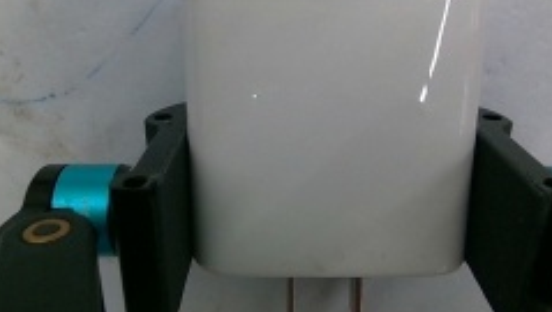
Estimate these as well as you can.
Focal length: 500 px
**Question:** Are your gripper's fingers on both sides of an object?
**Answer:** Yes, on both sides.

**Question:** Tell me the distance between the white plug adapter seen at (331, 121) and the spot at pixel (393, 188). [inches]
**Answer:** 0.6

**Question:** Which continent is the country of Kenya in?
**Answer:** Kenya is in Africa.

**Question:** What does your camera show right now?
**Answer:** A glossy white block with rounded corners and two thin metal prongs sits between two dark gripper fingers, above a pale, marked surface.

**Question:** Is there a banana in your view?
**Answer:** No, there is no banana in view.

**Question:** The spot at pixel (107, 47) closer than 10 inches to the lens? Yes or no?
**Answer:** yes

